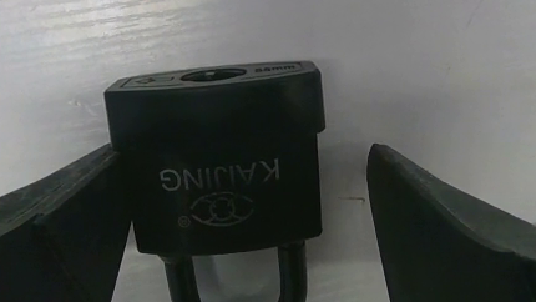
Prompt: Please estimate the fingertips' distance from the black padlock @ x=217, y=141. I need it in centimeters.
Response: 2.9

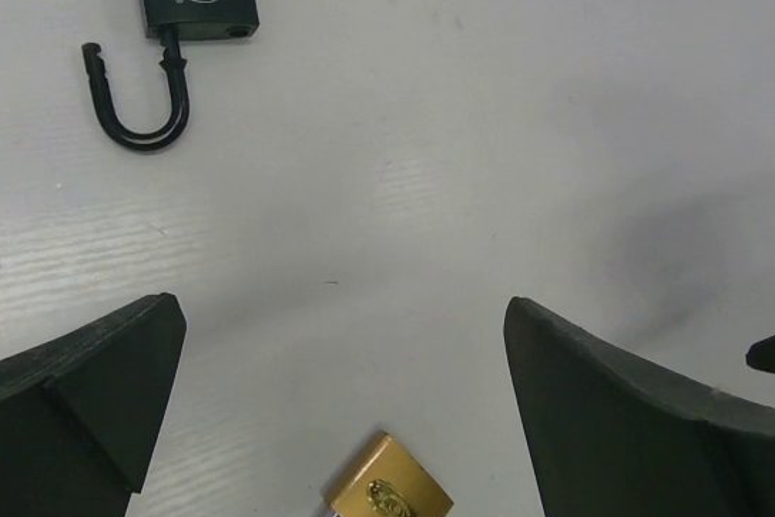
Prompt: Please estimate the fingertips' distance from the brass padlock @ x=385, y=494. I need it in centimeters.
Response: 16.6

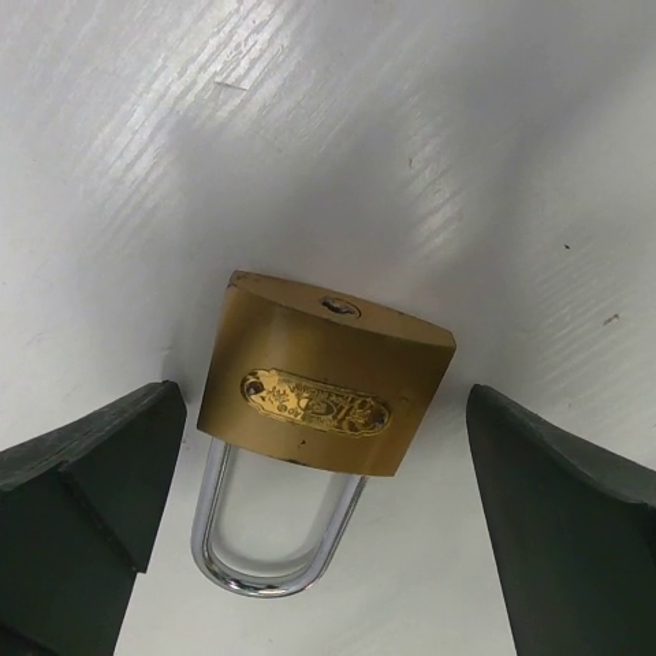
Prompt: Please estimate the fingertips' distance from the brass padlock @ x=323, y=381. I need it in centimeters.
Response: 2.0

